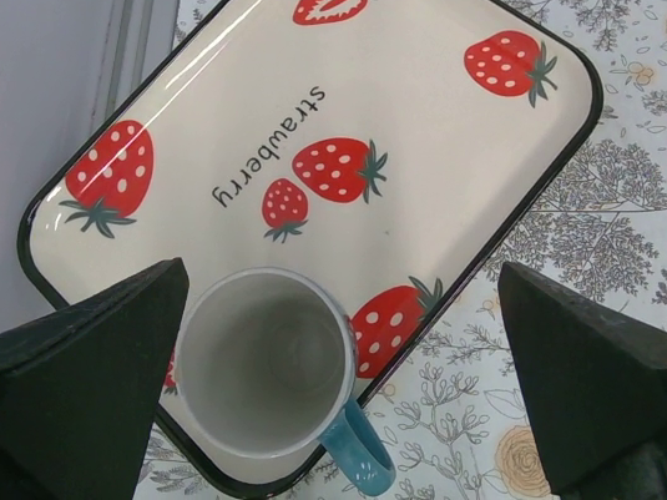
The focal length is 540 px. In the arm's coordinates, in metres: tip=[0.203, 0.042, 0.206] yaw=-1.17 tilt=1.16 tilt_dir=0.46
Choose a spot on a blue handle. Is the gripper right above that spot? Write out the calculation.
Blue handle: pixel (350, 440)
Where the gripper would land: (389, 322)
Gap right in the image ≈ -0.013 m
Gap up in the image ≈ -0.059 m
Image right, in the arm's axes = (cos(yaw), sin(yaw)) = (cos(-1.17), sin(-1.17)) = (0.390, -0.921)
Image up, in the arm's axes = (-sin(yaw), cos(yaw)) = (0.921, 0.390)
Move = gap right × image right + gap up × image up = -0.013 × (0.390, -0.921) + (-0.059) × (0.921, 0.390) = (-0.059, -0.011) m
Goal = tip + move = (0.203, 0.042) + (-0.059, -0.011) = (0.144, 0.031) m
Length of the move = √((-0.059)² + (-0.011)²) = 0.060 m
Lined up (within 0.02 m)? 0.060 ≥ 0.02, so no
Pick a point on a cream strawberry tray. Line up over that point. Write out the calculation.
Cream strawberry tray: pixel (343, 137)
Where the gripper would land: (389, 322)
Gap right in the image ≈ -0.029 m
Gap up in the image ≈ 0.125 m
Image right, in the arm's axes = (cos(yaw), sin(yaw)) = (cos(-1.17), sin(-1.17)) = (0.390, -0.921)
Image up, in the arm's axes = (-sin(yaw), cos(yaw)) = (0.921, 0.390)
Move = gap right × image right + gap up × image up = -0.029 × (0.390, -0.921) + 0.125 × (0.921, 0.390) = (0.104, 0.075) m
Goal = tip + move = (0.203, 0.042) + (0.104, 0.075) = (0.307, 0.117) m
Length of the move = √(0.104² + 0.075²) = 0.128 m
Lined up to begin with (within 0.02 m)? 0.128 ≥ 0.02, so no
